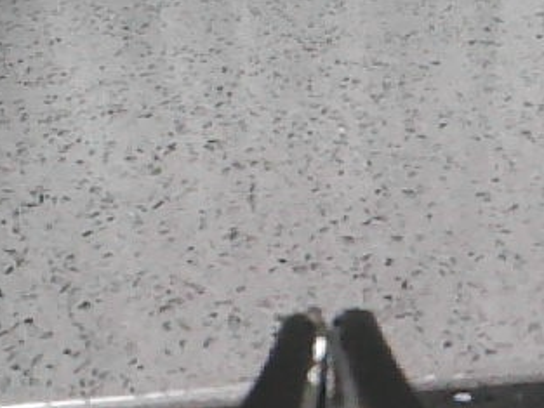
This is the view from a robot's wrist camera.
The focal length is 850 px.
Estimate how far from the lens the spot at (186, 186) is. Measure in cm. 21.3
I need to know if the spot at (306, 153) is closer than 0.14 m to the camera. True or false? False
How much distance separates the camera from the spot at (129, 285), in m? 0.189
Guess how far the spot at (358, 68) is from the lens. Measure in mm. 248
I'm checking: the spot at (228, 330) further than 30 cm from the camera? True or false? False
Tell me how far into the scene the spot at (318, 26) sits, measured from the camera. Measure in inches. 10.5
